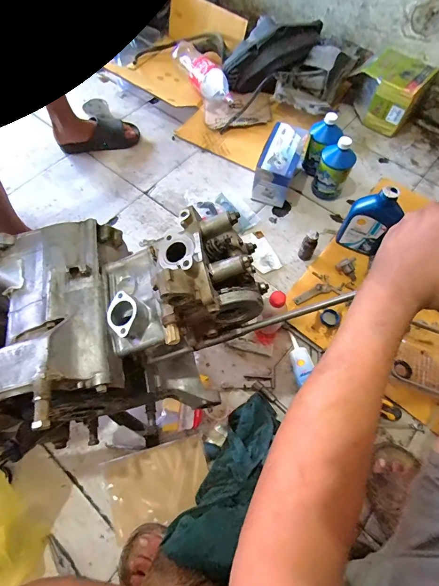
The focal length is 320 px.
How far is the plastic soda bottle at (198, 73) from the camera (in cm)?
111.1
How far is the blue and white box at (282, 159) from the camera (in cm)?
90.2
